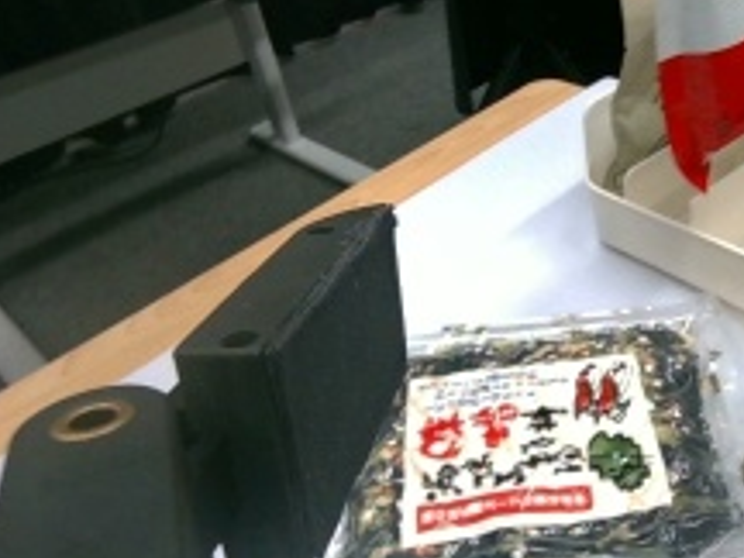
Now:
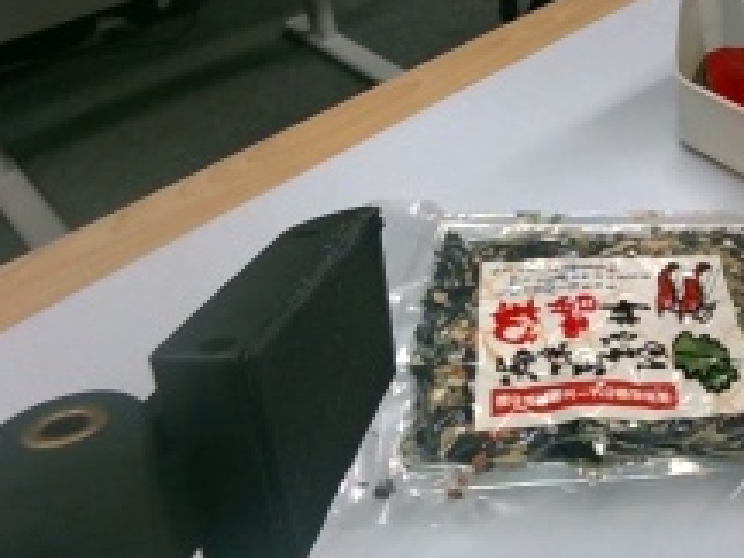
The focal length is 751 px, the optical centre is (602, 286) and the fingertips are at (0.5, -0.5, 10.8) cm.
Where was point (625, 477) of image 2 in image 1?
out of view
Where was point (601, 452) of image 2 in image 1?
out of view
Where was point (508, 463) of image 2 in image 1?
out of view
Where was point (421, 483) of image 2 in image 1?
out of view
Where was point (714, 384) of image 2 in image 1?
[627, 482]
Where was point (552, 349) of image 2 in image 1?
[475, 461]
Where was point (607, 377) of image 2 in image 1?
[526, 484]
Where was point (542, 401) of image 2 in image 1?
[465, 514]
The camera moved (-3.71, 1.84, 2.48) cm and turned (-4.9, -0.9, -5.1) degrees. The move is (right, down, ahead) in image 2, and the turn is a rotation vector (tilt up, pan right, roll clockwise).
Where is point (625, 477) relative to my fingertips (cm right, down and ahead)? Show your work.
Same point in image 1: out of view, so can't triangulate
Estimated depth: about 28.8 cm
Right of the camera = (x - centre x) * depth / focal length = (625 - 602) * 28.8 / 751 = 0.9 cm
Down from the camera = (y - centre y) * depth / focal length = (477 - 286) * 28.8 / 751 = 7.3 cm
Offset = (right, down, depth) - fingertips = (0.9, 7.3, 28.8) - (0.5, -0.5, 10.8) = (0.4, 7.8, 18.0) cm
Would closing now pinch that exact spot? no
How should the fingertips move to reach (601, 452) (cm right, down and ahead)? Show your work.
Same point in image 1: out of view, so can't triangulate
Estimated depth: about 29.1 cm
Right of the camera = (x - centre x) * depth / focal length = (601 - 602) * 29.1 / 751 = 0.0 cm
Down from the camera = (y - centre y) * depth / focal length = (452 - 286) * 29.1 / 751 = 6.4 cm
Offset = (right, down, depth) - fingertips = (0.0, 6.4, 29.1) - (0.5, -0.5, 10.8) = (-0.5, 6.9, 18.3) cm
Would closing now pinch that exact spot? no
